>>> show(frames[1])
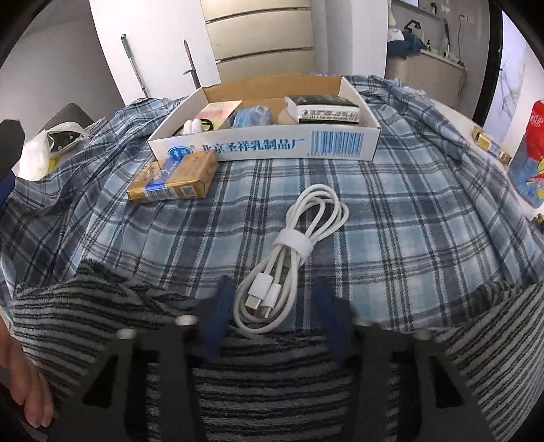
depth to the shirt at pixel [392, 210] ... 154 mm
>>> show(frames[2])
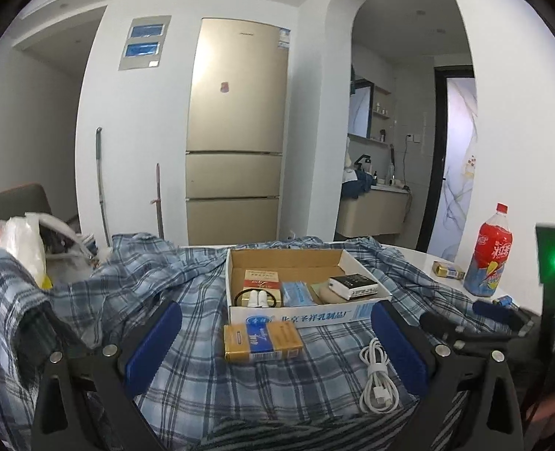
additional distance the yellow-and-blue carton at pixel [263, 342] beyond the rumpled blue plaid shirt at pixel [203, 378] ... 37 mm
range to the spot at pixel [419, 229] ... 1913 mm
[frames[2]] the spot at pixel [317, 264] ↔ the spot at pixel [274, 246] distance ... 112 mm
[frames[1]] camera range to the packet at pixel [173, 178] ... 169 mm
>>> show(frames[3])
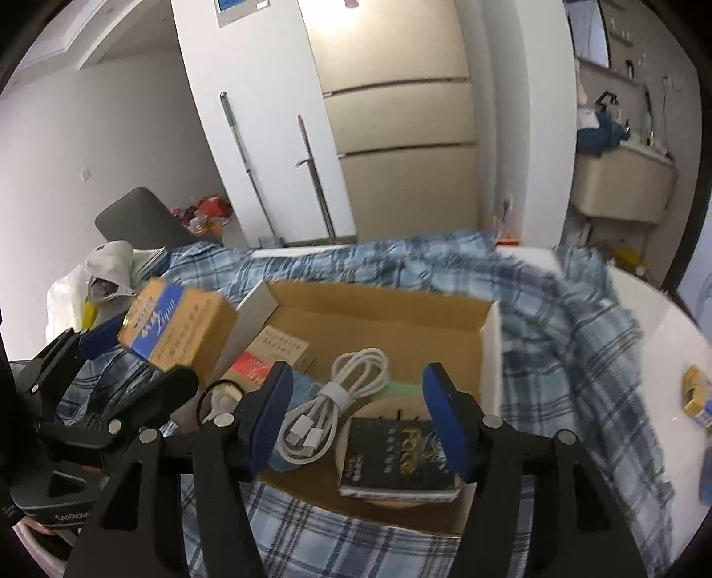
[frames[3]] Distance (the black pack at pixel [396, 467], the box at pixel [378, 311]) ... 157 mm
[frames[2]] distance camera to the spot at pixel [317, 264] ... 461 mm
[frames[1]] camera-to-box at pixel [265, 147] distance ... 192 mm
